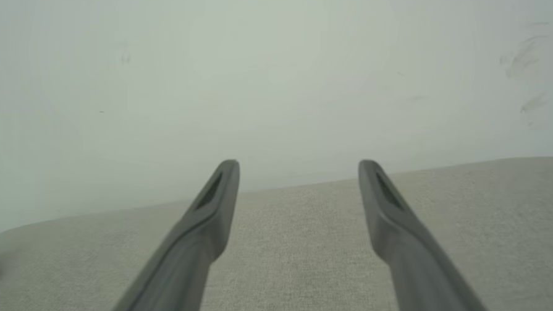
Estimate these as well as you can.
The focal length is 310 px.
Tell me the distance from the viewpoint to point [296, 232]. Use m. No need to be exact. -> 0.37
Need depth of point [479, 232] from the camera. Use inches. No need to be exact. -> 12
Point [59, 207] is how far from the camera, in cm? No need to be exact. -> 81
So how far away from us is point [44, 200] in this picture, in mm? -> 806
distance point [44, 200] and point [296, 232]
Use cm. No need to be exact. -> 76
